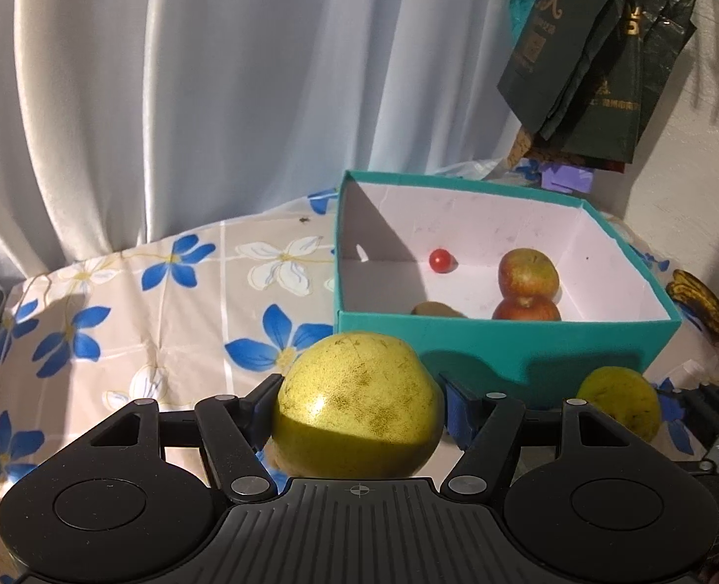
Query: Now determine: the spot at [616, 424] or the spot at [425, 298], which is farther from the camera?
Result: The spot at [425, 298].
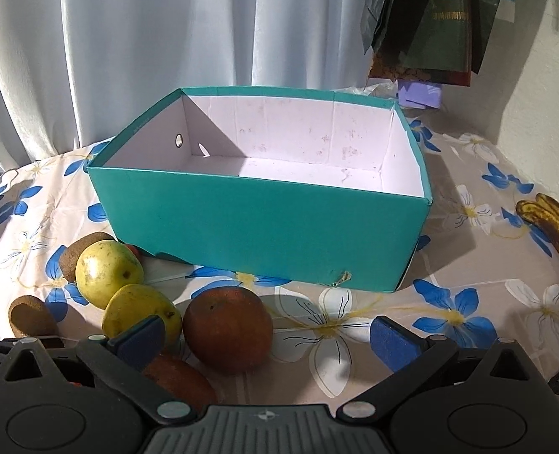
Query: Now determine: the spot at [80, 336] or the spot at [169, 32], which is farther from the camera?
Result: The spot at [169, 32].
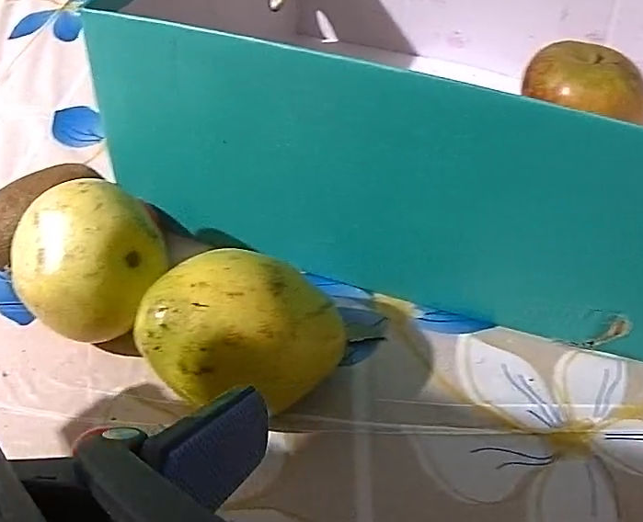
Query: Now determine: the spot at [556, 79] or the spot at [18, 507], which is farther from the camera?
Result: The spot at [556, 79].
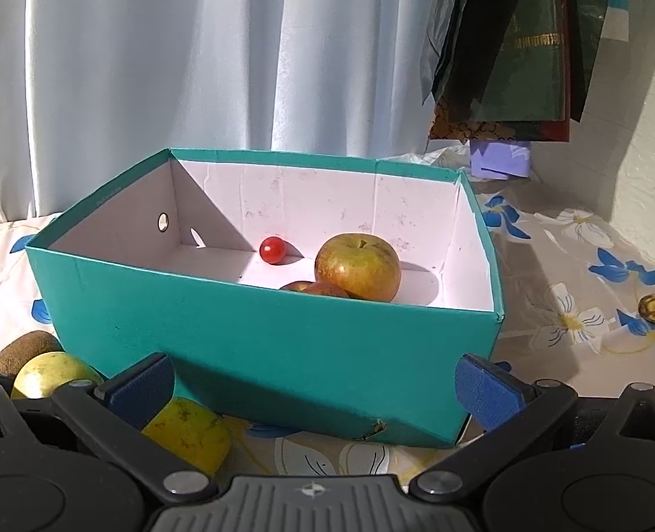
Query: Now determine: the spot at [248, 464] or the spot at [62, 92], which is farther from the camera?
Result: The spot at [62, 92].
